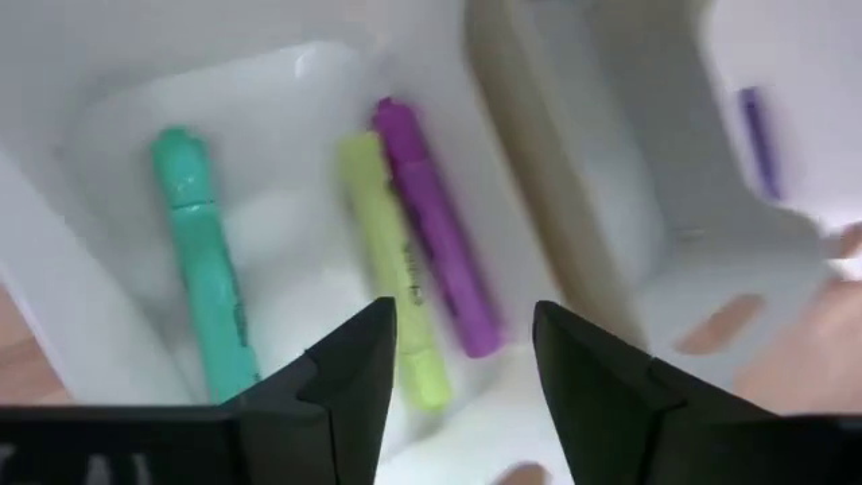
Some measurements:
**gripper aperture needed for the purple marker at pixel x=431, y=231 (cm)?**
1.9

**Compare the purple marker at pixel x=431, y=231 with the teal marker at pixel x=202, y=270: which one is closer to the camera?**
teal marker

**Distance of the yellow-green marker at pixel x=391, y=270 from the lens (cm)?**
17.8

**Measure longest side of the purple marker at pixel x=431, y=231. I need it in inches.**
4.7

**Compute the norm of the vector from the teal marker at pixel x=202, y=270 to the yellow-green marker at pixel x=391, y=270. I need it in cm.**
6.9

